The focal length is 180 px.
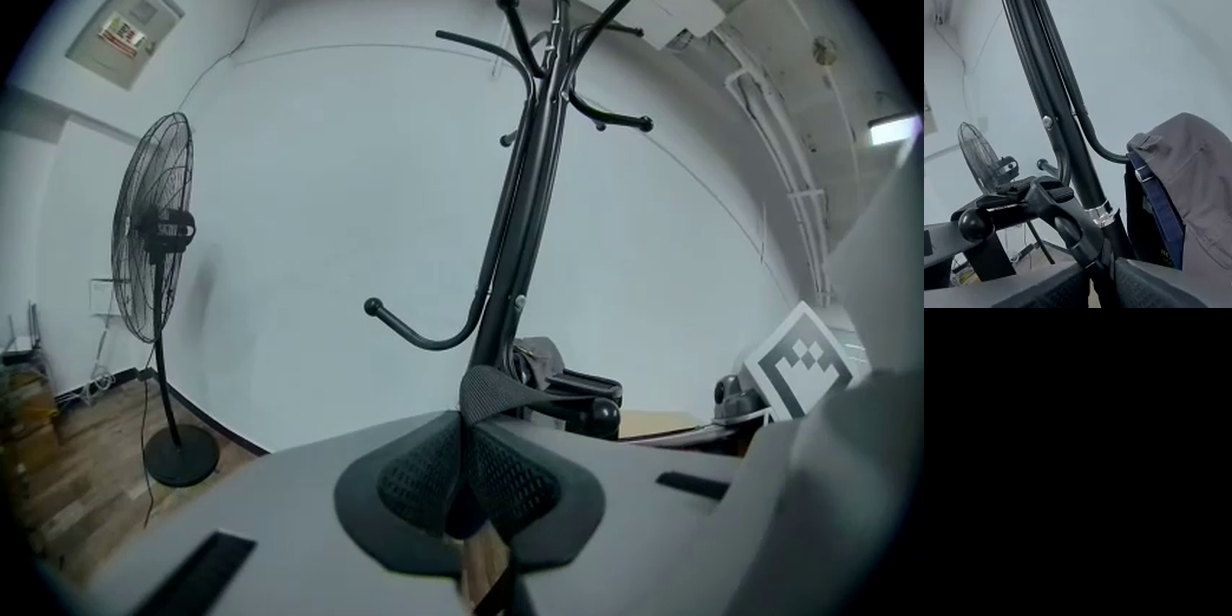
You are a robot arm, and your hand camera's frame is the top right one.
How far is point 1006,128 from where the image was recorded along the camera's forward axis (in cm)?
154.3

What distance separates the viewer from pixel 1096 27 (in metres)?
0.70

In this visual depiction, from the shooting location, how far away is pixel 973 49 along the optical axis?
1588 mm

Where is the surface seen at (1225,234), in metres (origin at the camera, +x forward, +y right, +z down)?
(0.145, 0.160, 0.085)

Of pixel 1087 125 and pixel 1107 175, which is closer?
pixel 1087 125

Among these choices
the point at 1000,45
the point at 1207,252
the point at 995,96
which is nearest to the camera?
the point at 1207,252

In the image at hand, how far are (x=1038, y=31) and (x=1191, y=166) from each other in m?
0.23

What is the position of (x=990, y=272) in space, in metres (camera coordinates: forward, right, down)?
(0.142, -0.086, 0.109)

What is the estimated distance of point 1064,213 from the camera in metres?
0.11

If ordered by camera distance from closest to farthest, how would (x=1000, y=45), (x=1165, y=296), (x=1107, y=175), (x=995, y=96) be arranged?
(x=1165, y=296) → (x=1107, y=175) → (x=1000, y=45) → (x=995, y=96)

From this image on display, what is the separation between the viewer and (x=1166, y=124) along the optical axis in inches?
7.36

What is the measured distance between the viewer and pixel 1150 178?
184mm

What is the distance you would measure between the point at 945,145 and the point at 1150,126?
1976 millimetres

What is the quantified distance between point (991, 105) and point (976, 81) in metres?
0.40

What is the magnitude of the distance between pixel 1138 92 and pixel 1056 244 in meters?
1.78

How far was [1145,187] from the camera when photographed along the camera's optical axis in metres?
0.18

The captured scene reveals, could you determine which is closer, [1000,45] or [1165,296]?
[1165,296]

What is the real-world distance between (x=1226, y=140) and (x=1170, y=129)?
64mm

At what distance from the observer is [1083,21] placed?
73.1 centimetres

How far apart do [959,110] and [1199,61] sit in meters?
2.18

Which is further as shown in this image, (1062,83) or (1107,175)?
(1107,175)

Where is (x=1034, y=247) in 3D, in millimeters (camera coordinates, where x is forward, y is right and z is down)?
(2131, -591, 1196)

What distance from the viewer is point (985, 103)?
1677 millimetres
